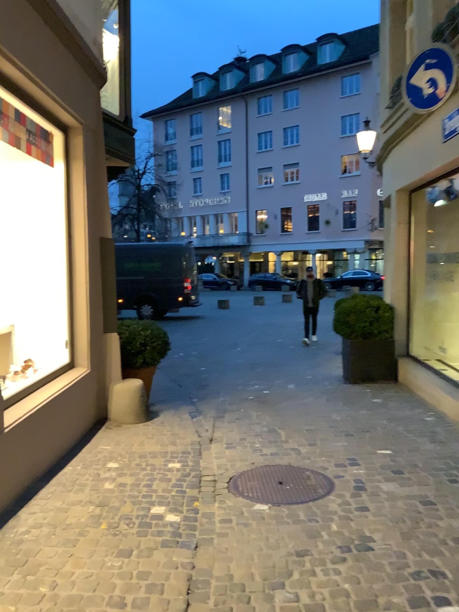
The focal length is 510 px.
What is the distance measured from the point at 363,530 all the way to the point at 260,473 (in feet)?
3.49

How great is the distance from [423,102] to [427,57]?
14.0 inches

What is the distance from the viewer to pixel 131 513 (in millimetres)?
3051

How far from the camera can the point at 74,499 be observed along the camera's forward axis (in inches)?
127

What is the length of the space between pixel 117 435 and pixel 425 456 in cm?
263

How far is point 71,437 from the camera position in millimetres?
4316

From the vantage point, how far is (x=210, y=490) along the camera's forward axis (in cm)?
343

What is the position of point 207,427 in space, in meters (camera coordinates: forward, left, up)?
(4.87, 0.20, -1.23)

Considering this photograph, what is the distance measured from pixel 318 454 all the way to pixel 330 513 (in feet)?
3.55

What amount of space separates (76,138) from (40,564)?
3693 millimetres

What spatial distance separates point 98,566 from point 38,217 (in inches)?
135

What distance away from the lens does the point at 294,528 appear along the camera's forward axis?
2.84m

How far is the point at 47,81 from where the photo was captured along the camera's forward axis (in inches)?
150

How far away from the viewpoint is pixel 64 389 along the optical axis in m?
4.14

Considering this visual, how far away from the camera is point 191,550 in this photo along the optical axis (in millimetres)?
2645

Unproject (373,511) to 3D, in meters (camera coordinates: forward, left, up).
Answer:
(3.00, -0.85, -1.25)

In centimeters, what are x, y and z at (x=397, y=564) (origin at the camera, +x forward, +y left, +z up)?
(244, -81, -127)

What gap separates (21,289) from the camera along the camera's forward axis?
186 inches
